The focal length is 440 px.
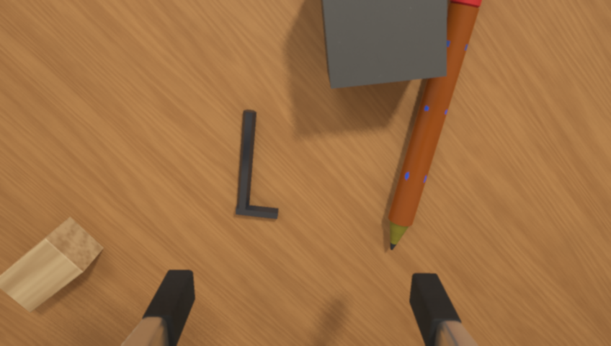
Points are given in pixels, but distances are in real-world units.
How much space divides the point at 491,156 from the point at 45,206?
0.804 feet

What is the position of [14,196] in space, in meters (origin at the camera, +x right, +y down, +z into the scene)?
(-0.162, 0.013, 0.242)

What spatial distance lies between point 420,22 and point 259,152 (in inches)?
4.15

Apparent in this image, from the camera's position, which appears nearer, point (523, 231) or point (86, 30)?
point (86, 30)

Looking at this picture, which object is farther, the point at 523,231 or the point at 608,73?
the point at 523,231

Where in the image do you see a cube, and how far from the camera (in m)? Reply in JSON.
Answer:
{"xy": [384, 40], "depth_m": 0.166}

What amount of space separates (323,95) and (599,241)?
0.581 ft

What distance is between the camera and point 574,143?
22.6 centimetres

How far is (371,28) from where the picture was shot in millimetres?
164

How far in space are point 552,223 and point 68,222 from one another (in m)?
0.27

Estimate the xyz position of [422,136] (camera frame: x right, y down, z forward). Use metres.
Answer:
(0.057, -0.018, 0.213)

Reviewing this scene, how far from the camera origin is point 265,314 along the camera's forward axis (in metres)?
0.27

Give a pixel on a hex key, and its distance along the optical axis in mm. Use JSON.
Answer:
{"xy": [247, 171], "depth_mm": 228}

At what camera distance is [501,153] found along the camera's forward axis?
9.00 inches

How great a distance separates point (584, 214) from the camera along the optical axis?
0.790ft

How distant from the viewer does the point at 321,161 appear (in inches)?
9.12

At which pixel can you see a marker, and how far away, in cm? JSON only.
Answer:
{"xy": [431, 120], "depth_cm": 20.9}

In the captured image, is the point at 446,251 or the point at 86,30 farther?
the point at 446,251

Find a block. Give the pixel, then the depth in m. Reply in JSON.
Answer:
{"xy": [50, 265], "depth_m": 0.228}

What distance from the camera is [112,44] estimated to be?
211 millimetres

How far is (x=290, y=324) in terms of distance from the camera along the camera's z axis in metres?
0.27
